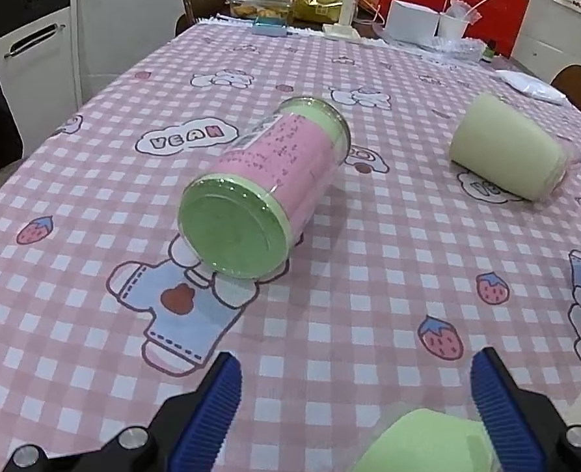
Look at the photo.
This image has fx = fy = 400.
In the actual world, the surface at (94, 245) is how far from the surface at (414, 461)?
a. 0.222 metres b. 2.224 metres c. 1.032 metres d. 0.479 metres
a.

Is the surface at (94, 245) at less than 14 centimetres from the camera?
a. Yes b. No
b.

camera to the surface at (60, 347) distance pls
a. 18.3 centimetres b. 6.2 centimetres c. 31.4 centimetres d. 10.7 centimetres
a.

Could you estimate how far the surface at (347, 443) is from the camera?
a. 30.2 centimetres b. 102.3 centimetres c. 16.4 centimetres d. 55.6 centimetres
c.

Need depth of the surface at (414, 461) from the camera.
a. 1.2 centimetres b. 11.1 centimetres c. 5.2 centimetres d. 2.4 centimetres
b.

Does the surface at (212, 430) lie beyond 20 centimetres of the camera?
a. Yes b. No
b.

